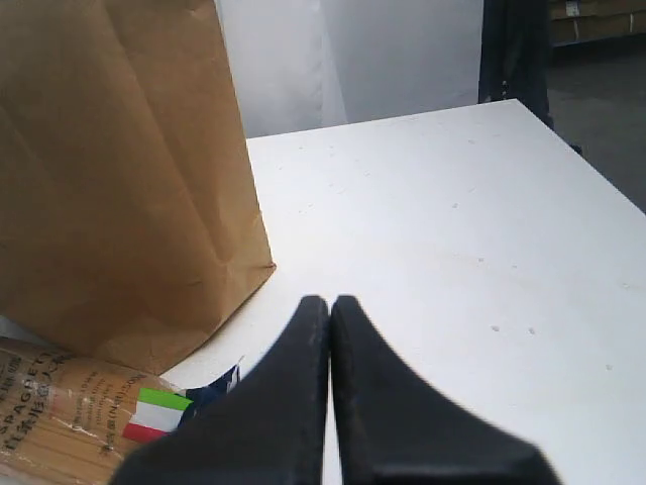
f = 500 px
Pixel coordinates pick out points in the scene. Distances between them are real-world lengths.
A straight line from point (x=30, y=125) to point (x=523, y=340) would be 12.8 in long.
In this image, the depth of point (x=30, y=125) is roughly 10.2 in.
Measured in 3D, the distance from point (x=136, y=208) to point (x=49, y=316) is 4.4 in.
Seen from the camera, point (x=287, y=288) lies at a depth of 16.4 in.
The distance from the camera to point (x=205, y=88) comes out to 12.3 in.
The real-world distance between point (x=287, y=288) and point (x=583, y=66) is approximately 111.0 in.
